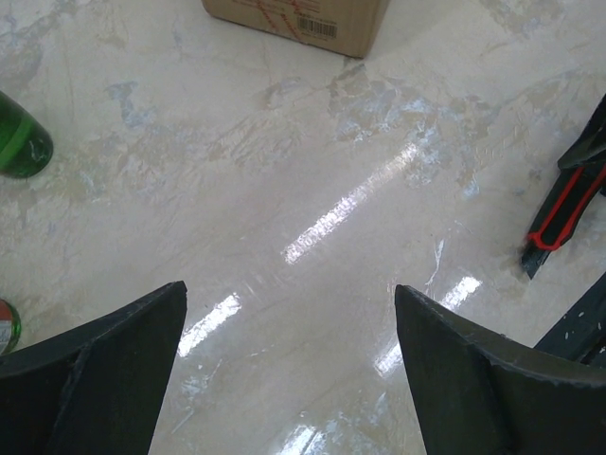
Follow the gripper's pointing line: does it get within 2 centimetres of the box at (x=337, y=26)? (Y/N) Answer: N
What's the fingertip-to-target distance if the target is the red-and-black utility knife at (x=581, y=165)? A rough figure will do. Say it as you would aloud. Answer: thirty-one centimetres
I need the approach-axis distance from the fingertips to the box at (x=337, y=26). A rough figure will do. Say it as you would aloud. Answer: twenty-nine centimetres
